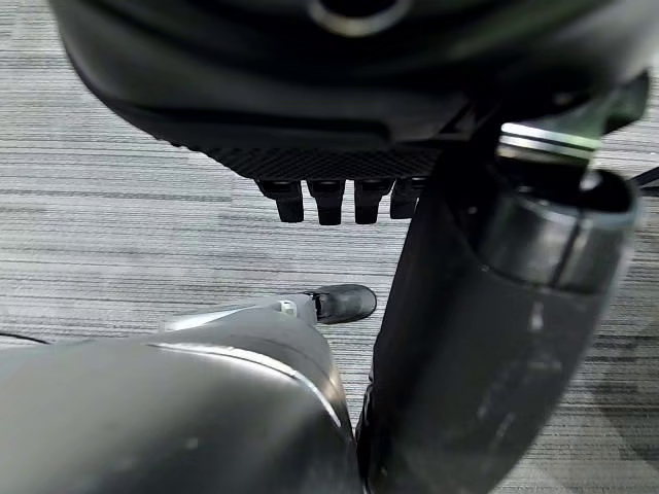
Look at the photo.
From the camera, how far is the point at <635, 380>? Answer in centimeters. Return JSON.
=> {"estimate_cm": 54.0}
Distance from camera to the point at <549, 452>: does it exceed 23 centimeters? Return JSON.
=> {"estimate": true}
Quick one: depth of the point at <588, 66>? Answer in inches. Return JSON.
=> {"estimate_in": 1.7}
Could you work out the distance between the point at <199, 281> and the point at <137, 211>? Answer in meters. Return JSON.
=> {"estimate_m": 0.177}
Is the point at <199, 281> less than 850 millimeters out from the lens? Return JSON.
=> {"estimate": true}
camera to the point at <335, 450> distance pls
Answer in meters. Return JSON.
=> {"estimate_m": 0.087}
